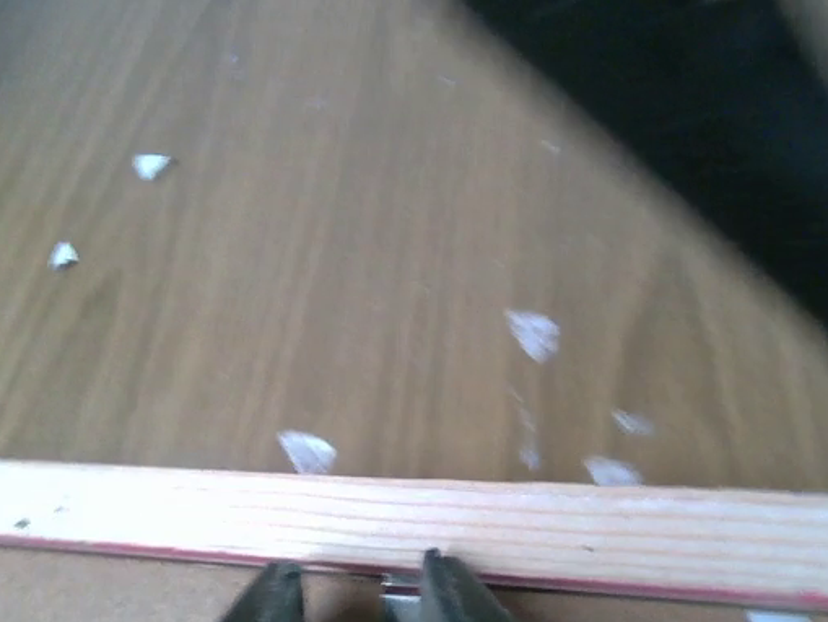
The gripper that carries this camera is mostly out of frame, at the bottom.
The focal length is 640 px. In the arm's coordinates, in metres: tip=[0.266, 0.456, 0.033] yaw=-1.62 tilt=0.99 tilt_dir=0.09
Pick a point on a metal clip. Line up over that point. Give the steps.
Metal clip: pixel (400, 595)
Going straight down, the gripper lands at: (388, 615)
Gap right in the picture ≈ 0.003 m
Gap up in the picture ≈ 0.003 m
Picture right, in the arm's axes = (cos(yaw), sin(yaw)) = (cos(-1.62), sin(-1.62)) = (-0.049, -0.999)
Picture up, in the arm's axes = (-sin(yaw), cos(yaw)) = (0.999, -0.049)
Move = gap right × picture right + gap up × picture up = 0.003 × (-0.049, -0.999) + 0.003 × (0.999, -0.049) = (0.003, -0.003) m
Target = tip + move = (0.266, 0.456) + (0.003, -0.003) = (0.269, 0.453) m
Distance to move = √(0.003² + (-0.003)²) = 0.004 m
Lined up already (within 0.02 m)? 0.004 < 0.02, so yes
